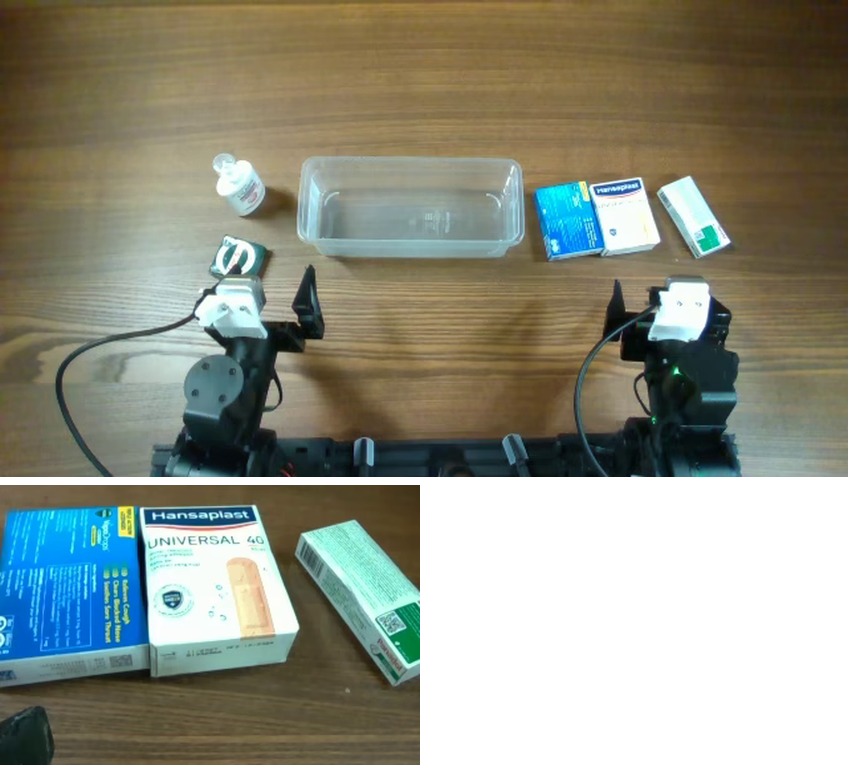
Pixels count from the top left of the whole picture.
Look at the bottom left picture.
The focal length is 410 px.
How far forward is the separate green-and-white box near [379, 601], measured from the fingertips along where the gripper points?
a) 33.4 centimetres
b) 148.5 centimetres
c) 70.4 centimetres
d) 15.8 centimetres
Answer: d) 15.8 centimetres
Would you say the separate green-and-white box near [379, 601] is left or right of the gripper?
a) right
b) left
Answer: a) right
